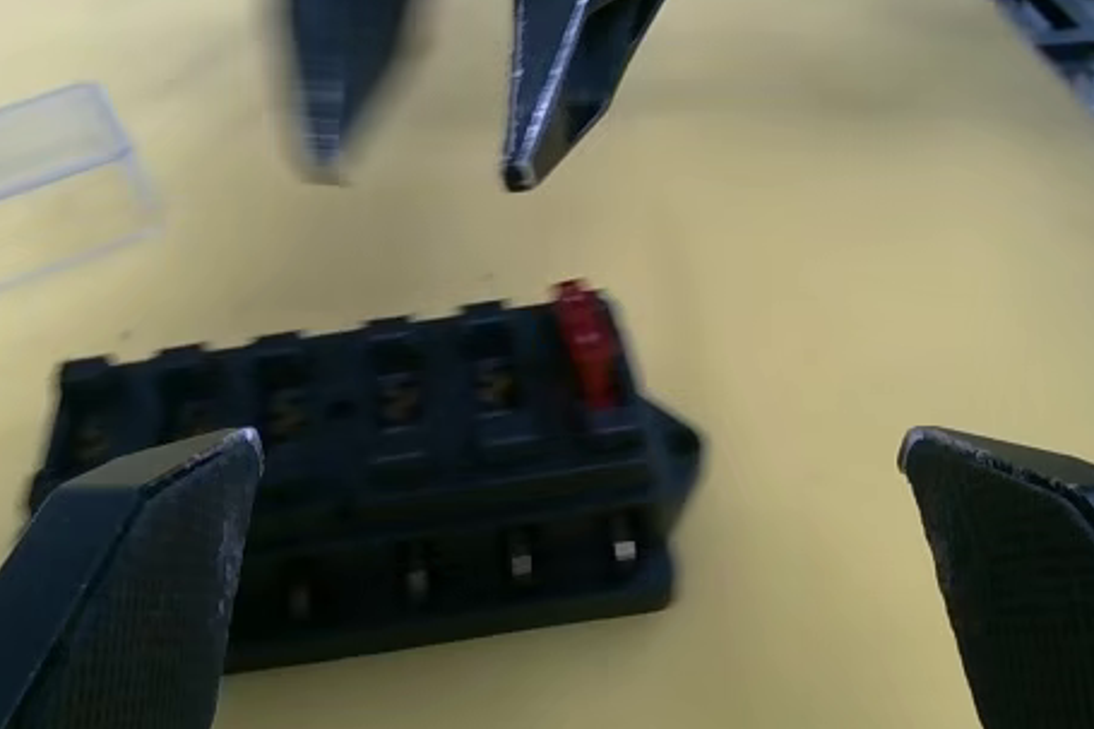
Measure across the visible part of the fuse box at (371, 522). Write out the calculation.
True size ≈ 4.9 cm
Edge pixels: (342, 331), (390, 647)
Size in pixels = √((390 − 342)² + (647 − 331)²) = 320 px
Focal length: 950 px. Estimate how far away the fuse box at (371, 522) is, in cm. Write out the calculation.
Distance = focal length × true size / size in pixels = 950 × 4.9 / 320 = 14.5 cm
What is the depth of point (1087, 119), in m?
0.221
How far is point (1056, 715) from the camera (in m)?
0.075
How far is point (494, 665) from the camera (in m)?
0.142
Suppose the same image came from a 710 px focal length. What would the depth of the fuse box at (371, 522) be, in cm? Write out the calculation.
Distance = focal length × true size / size in pixels = 710 × 4.9 / 320 = 10.9 cm
